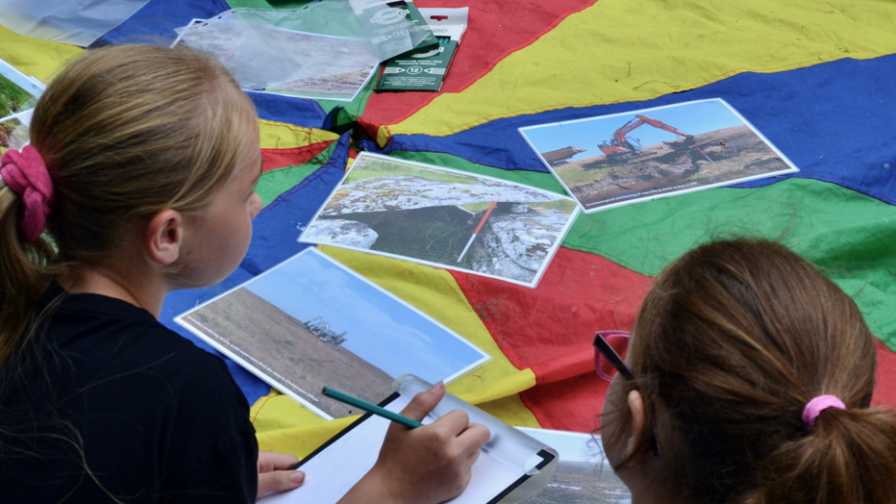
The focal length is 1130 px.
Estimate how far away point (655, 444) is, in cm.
80.6
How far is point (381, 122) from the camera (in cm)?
158.0
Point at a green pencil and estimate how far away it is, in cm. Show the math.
Pixel: (369, 407)
Edge pixels: (321, 389), (419, 425)
Apparent span = sqrt((419 - 321)^2 + (425 - 389)^2) = 104 px
True span ≈ 8.8 cm
Distance = focal length * true span / apparent span = 1130 * 8.8 / 104 = 95.6 cm
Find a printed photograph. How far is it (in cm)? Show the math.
Pixel: (329, 334)
Edge pixels: (181, 315), (485, 359)
Apparent span = sqrt((485 - 181)^2 + (359 - 315)^2) = 307 px
True span ≈ 34.7 cm
Distance = focal length * true span / apparent span = 1130 * 34.7 / 307 = 127.7 cm
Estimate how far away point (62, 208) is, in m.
0.863
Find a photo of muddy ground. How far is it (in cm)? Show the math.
Pixel: (672, 166)
Edge pixels: (566, 184), (773, 149)
Apparent span = sqrt((773 - 566)^2 + (184 - 149)^2) = 210 px
True span ≈ 27.7 cm
Distance = focal length * true span / apparent span = 1130 * 27.7 / 210 = 149.1 cm
